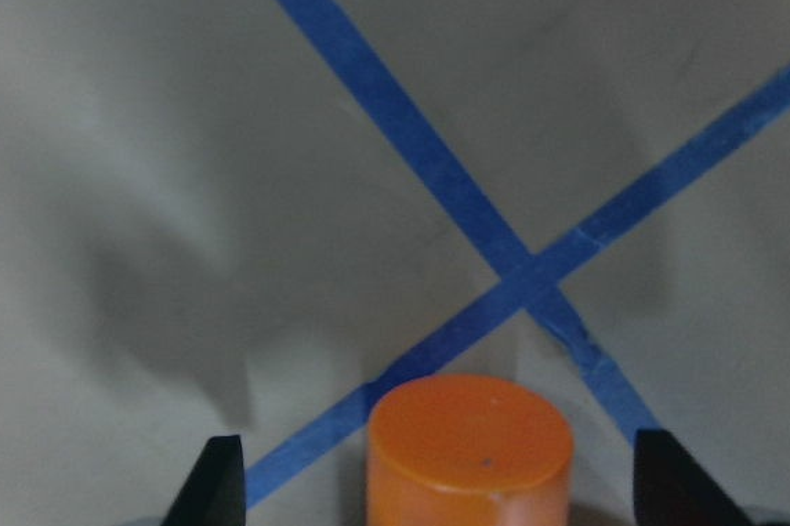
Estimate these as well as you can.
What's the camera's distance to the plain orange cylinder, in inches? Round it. about 5 inches
